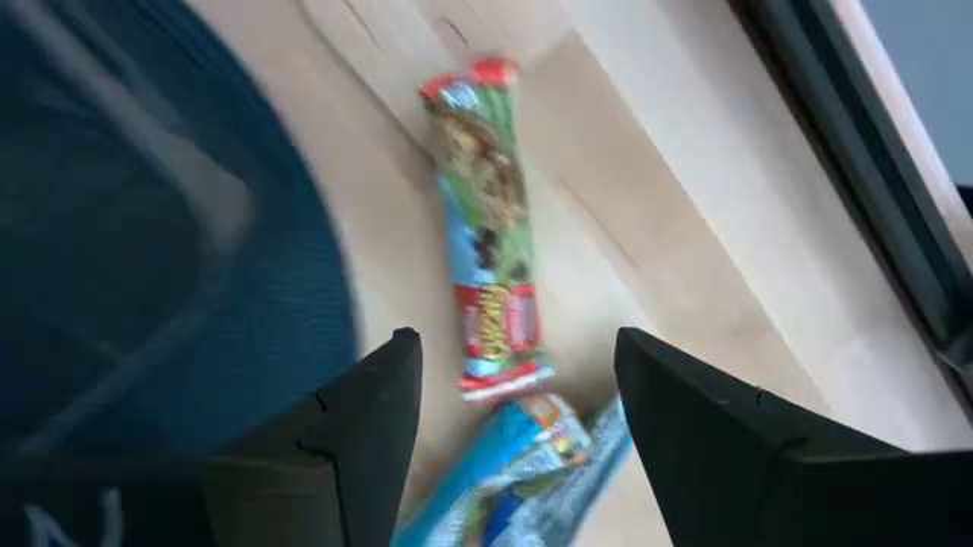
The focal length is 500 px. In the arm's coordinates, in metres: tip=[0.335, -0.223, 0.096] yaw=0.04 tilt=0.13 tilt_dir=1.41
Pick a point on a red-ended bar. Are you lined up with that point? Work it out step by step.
Red-ended bar: at (490, 286)
Going straight down, the gripper lands at: (505, 267)
Error right in the image ≈ -0.005 m
Error up in the image ≈ -0.007 m
Image right, in the arm's axes = (cos(yaw), sin(yaw)) = (cos(0.04), sin(0.04)) = (0.999, 0.040)
Image up, in the arm's axes = (-sin(yaw), cos(yaw)) = (-0.040, 0.999)
Move = error right × image right + error up × image up = -0.005 × (0.999, 0.040) + (-0.007) × (-0.040, 0.999) = (-0.005, -0.007) m
Goal = tip + move = (0.335, -0.223) + (-0.005, -0.007) = (0.330, -0.230) m
Length of the move = √((-0.005)² + (-0.007)²) = 0.009 m
Lined up (within 0.02 m)? 0.009 < 0.02, so yes
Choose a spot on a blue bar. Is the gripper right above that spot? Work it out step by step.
Blue bar: at (517, 465)
Going straight down, the gripper lands at: (505, 267)
Error right in the image ≈ 0.007 m
Error up in the image ≈ -0.085 m
Image right, in the arm's axes = (cos(yaw), sin(yaw)) = (cos(0.04), sin(0.04)) = (0.999, 0.040)
Image up, in the arm's axes = (-sin(yaw), cos(yaw)) = (-0.040, 0.999)
Move = error right × image right + error up × image up = 0.007 × (0.999, 0.040) + (-0.085) × (-0.040, 0.999) = (0.010, -0.085) m
Goal = tip + move = (0.335, -0.223) + (0.010, -0.085) = (0.345, -0.308) m
Length of the move = √(0.010² + (-0.085)²) = 0.086 m
Lined up (within 0.02 m)? 0.086 ≥ 0.02, so no
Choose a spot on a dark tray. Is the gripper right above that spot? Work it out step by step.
Dark tray: at (167, 242)
Going straight down, the gripper lands at: (505, 267)
Error right in the image ≈ -0.136 m
Error up in the image ≈ 0.009 m
Image right, in the arm's axes = (cos(yaw), sin(yaw)) = (cos(0.04), sin(0.04)) = (0.999, 0.040)
Image up, in the arm's axes = (-sin(yaw), cos(yaw)) = (-0.040, 0.999)
Move = error right × image right + error up × image up = -0.136 × (0.999, 0.040) + 0.009 × (-0.040, 0.999) = (-0.136, 0.004) m
Goal = tip + move = (0.335, -0.223) + (-0.136, 0.004) = (0.199, -0.219) m
Length of the move = √((-0.136)² + 0.004²) = 0.136 m
Lined up (within 0.02 m)? 0.136 ≥ 0.02, so no
